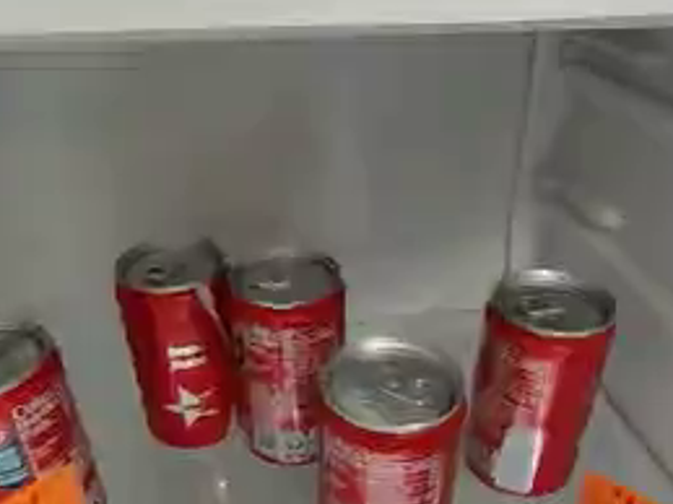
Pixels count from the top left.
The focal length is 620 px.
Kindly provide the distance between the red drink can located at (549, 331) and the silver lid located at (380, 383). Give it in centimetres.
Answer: The distance is about 8.0 centimetres.
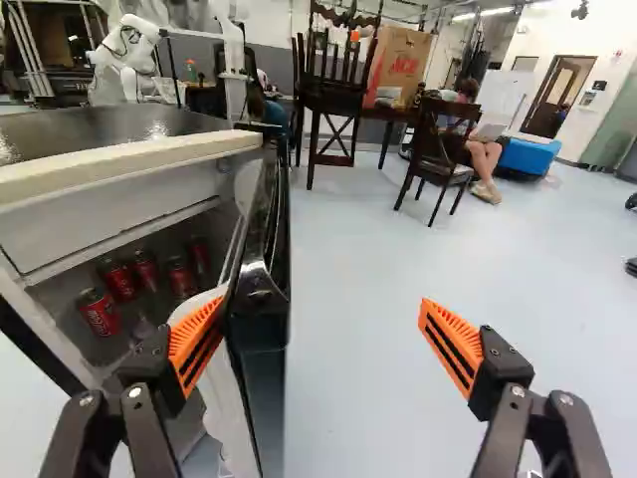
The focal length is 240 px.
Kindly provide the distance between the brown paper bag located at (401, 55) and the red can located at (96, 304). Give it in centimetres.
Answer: The distance is about 274.7 centimetres.
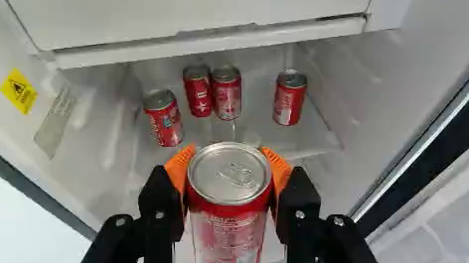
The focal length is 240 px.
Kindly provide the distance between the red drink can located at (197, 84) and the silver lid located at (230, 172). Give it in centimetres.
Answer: The distance is about 31.4 centimetres.
